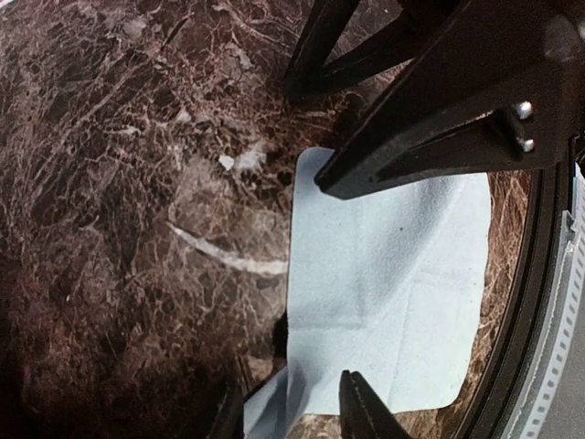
Give me the range from the camera to the surface at (492, 273).
A) 150 millimeters
B) 285 millimeters
A
Of the surface at (534, 164) and the surface at (185, 119), which sits deeper in the scene?
A) the surface at (185, 119)
B) the surface at (534, 164)
A
Depth of the surface at (269, 369) from the viewer?
A) 212 millimeters
B) 109 millimeters
B
Estimate the distance from the camera to the surface at (436, 156).
A) 349 millimeters
B) 690 millimeters
C) 89 millimeters
D) 176 millimeters
C
In this photo, does the surface at (100, 136) lie less than 200 millimeters from the point the shot was taken from?
A) Yes
B) No
A
